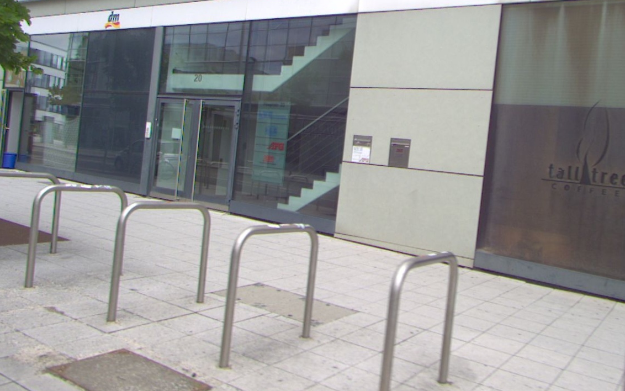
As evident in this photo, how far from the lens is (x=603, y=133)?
6809 mm

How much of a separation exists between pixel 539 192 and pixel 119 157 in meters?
9.89

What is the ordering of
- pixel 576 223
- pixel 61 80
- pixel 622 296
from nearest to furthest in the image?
pixel 622 296, pixel 576 223, pixel 61 80

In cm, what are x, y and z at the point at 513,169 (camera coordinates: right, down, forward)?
(289, -36, 754)

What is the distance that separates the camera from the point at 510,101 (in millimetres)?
7577

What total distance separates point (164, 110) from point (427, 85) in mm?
6806

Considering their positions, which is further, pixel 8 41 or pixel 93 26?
pixel 93 26

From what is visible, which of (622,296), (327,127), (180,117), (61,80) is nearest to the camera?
(622,296)

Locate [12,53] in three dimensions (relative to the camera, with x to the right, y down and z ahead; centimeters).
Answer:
(-362, -168, 714)

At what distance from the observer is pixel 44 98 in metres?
21.2

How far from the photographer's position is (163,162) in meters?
13.0

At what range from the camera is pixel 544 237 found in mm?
7287

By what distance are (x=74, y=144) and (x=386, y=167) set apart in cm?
1029

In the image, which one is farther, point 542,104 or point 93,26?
point 93,26

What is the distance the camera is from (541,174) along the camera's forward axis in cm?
729

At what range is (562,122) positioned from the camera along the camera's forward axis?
23.4 ft

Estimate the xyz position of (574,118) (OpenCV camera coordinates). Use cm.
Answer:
(356, -101, 701)

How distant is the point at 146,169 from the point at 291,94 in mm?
3829

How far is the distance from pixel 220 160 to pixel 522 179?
875 centimetres

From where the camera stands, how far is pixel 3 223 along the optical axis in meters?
8.12

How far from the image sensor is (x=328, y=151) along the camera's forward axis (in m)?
18.0

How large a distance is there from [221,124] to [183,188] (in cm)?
193

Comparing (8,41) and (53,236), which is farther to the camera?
(53,236)
